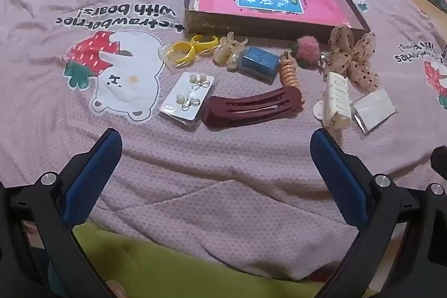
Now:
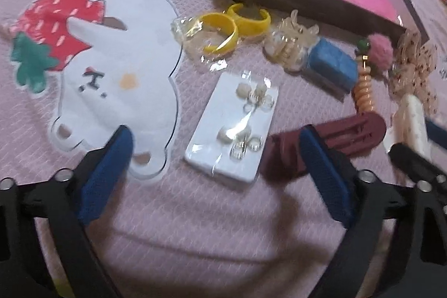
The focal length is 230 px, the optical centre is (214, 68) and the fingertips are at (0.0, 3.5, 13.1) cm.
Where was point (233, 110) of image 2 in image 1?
[187, 88]
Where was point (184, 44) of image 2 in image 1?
[164, 60]
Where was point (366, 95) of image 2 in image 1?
[289, 77]
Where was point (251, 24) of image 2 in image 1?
[203, 45]
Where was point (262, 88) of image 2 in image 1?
[203, 76]
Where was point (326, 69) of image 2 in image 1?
[253, 64]
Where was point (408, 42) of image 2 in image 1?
[335, 36]
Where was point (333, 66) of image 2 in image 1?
[256, 62]
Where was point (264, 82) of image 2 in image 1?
[207, 74]
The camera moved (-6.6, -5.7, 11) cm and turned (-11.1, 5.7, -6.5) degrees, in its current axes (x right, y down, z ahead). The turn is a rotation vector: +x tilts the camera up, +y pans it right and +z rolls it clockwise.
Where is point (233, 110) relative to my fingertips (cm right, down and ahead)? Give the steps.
Same point in image 1: (187, 88)
Lens distortion: small
With the camera's turn undone = (187, 88) rotated by (11.1, -5.7, 6.5) degrees = (164, 39)
Disparity in y = 39 - 110 = -71 px
Pixels from centre = 39 - 68 = -29 px
Depth = (focal length * move down - pixels from centre * move ahead) / disparity = (230 * (-5.7) - (-29) * 11) / (-71) = (-1311 - (-319)) / (-71) = -992 / (-71) = 14.0 cm
Right of the camera = (x - centre x) * depth / focal length = (233 - 214) * 14.0 / 230 = 1.2 cm
Down from the camera = (y - centre y) * depth / focal length = (110 - 68) * 14.0 / 230 = 2.6 cm
From the fingertips = (right, down, depth) - fingertips = (1.2, 2.6, 14.0) - (0.0, 3.5, 13.1) = (1.2, -0.9, 0.9) cm
Between the fingers? maybe
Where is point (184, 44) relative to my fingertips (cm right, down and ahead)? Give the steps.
Same point in image 1: (164, 60)
Lens distortion: small
With the camera's turn undone = (164, 60) rotated by (11.1, -5.7, 6.5) degrees = (141, 6)
Disparity in x = 141 - 184 = -43 px
Pixels from centre = 141 - 214 = -73 px
Depth = (focal length * move right - pixels from centre * move ahead) / disparity = (230 * (-6.6) - (-73) * 11) / (-43) = (-1518 - (-803)) / (-43) = -715 / (-43) = 16.6 cm
Right of the camera = (x - centre x) * depth / focal length = (184 - 214) * 16.6 / 230 = -2.2 cm
Down from the camera = (y - centre y) * depth / focal length = (44 - 68) * 16.6 / 230 = -1.7 cm
From the fingertips = (right, down, depth) - fingertips = (-2.2, -1.7, 16.6) - (0.0, 3.5, 13.1) = (-2.2, -5.2, 3.5) cm
Between the fingers? no
